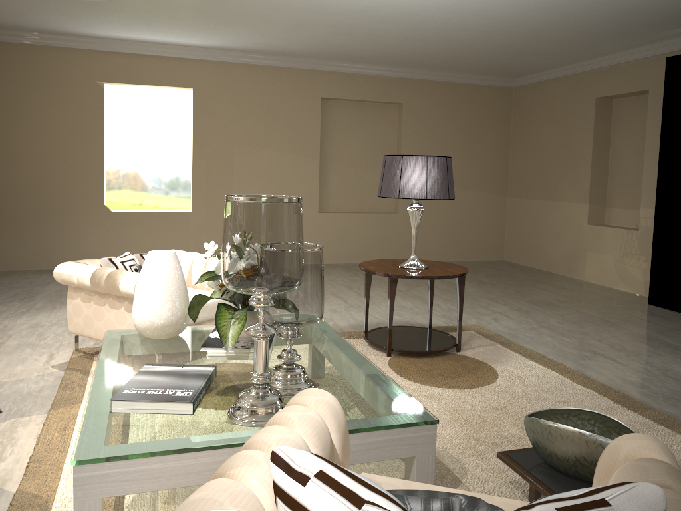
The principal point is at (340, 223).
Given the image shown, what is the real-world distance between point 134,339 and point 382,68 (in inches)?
170

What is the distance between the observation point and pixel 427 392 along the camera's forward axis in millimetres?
2886

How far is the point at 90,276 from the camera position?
9.95ft

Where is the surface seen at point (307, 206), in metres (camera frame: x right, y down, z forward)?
(-0.38, -0.20, 6.87)

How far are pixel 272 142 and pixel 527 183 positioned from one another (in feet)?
10.4

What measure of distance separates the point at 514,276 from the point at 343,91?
2.87 meters

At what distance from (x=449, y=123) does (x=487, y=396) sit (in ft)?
16.4

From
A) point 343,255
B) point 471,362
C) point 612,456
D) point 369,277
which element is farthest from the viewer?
point 343,255

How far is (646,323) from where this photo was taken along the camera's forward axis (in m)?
4.51

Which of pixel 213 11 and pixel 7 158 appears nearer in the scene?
pixel 213 11

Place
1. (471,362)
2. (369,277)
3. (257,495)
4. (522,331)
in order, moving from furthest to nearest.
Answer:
(522,331) > (369,277) > (471,362) > (257,495)

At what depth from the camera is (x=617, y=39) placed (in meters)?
5.37

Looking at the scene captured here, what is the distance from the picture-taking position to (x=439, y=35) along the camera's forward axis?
17.8ft

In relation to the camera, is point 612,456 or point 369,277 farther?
point 369,277

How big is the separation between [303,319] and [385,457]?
501 millimetres

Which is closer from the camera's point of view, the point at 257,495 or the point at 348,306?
the point at 257,495

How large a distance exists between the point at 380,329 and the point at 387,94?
12.8 feet

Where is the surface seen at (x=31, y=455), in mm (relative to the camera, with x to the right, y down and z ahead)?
(-1131, 847, 2156)

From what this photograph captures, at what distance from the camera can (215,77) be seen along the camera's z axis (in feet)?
21.1

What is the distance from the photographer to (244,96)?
6535mm

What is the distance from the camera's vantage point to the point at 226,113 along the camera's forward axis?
6.49 meters

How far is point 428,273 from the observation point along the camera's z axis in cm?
341

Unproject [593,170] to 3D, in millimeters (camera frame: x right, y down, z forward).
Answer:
(2692, -573, 6266)
